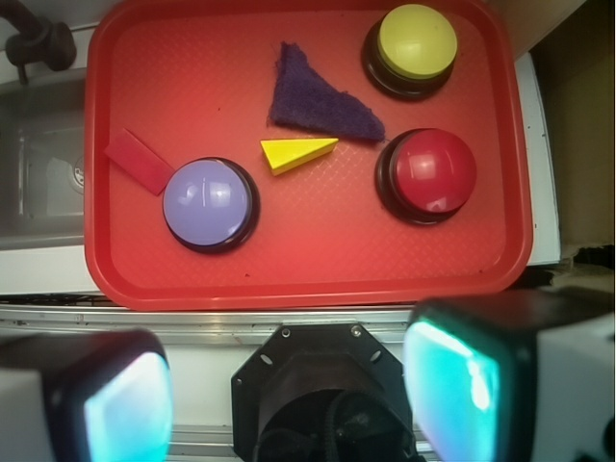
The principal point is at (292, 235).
<question>Locate the yellow wedge in 3D relative to the camera. Output x, y, z in millimeters, where the axes are x right, y down, z forward.</question>
<answer>[4, -68, 262]</answer>
